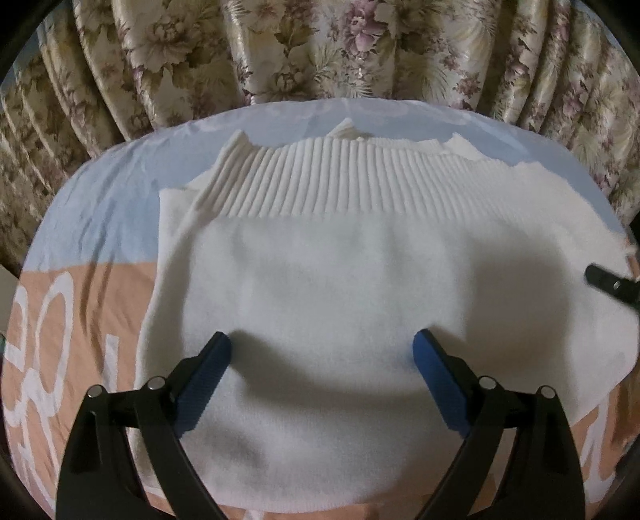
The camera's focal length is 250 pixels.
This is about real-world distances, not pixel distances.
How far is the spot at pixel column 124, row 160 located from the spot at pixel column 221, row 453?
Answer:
About 14.6 inches, straight-line.
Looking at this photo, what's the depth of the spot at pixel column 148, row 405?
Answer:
Around 2.1 inches.
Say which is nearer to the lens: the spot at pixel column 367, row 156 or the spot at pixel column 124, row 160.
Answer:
Pretty sure it's the spot at pixel column 367, row 156.
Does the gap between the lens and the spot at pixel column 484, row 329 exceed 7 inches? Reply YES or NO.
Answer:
NO
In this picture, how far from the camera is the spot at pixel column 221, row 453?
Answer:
Somewhere near 3.5 inches.
